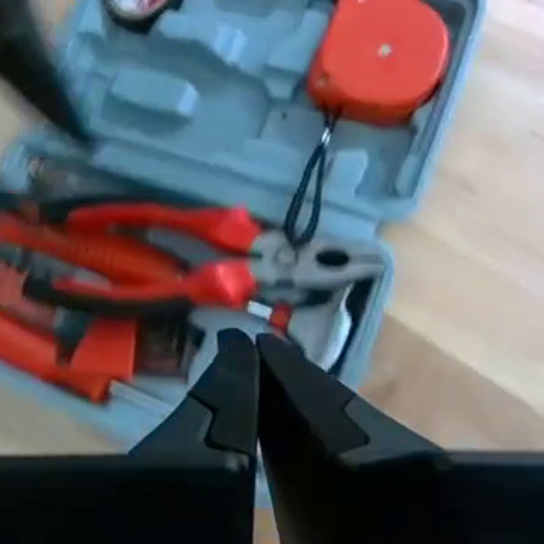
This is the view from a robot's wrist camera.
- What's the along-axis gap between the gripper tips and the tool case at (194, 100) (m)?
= 0.178
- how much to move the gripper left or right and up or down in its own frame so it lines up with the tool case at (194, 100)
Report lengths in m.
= 0.021 left and 0.050 up
